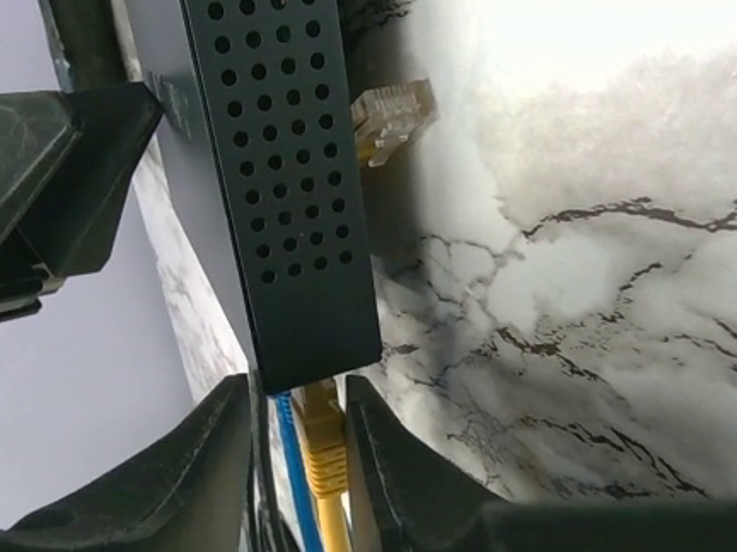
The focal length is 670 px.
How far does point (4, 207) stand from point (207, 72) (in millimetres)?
102

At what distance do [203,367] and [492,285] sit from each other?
1.476 feet

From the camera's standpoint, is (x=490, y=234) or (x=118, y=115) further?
(x=118, y=115)

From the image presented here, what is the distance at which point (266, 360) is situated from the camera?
12.2cm

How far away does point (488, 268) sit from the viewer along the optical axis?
12.0 centimetres

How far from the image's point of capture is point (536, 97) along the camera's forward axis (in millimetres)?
97

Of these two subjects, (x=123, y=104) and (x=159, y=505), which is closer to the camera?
(x=159, y=505)

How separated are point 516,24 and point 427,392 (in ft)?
0.28

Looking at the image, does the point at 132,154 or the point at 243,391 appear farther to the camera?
the point at 132,154

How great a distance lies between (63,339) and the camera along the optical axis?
2.139 ft

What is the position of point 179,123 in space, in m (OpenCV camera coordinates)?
(-0.041, -0.033, 0.145)

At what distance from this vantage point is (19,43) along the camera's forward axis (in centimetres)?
58.7

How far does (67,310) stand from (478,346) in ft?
2.00

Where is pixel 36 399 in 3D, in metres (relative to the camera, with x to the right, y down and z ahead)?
(-0.337, 0.125, 0.652)

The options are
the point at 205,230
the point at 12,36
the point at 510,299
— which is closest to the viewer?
the point at 510,299

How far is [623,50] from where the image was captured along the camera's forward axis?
0.267 ft

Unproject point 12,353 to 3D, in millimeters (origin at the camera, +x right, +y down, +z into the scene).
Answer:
(-351, 76, 633)

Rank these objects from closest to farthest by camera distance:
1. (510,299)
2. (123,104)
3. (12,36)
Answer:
(510,299)
(123,104)
(12,36)

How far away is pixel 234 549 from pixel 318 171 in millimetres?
68

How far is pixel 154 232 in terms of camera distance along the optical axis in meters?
0.59

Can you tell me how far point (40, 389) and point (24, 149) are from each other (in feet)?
1.83

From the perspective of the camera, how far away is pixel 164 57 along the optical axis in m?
0.14

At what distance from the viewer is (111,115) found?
201mm
